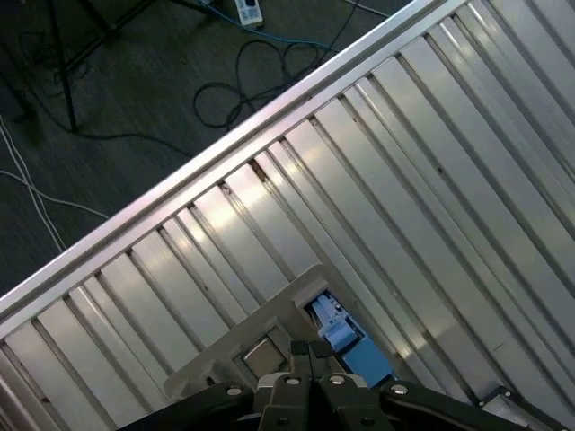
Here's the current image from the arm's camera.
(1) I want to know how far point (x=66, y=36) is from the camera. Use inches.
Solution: Seen from the camera, point (x=66, y=36) lies at a depth of 46.6 in.
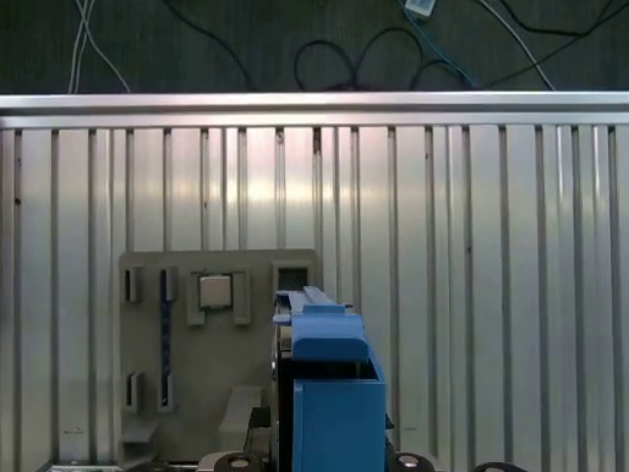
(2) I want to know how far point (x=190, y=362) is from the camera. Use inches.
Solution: Seen from the camera, point (x=190, y=362) lies at a depth of 19.4 in.
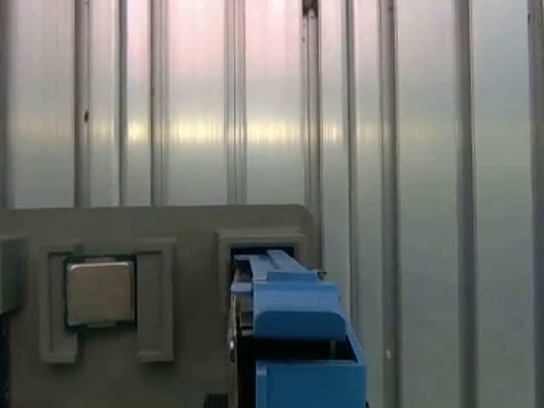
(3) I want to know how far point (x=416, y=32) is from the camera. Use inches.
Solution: Seen from the camera, point (x=416, y=32) lies at a depth of 12.2 in.
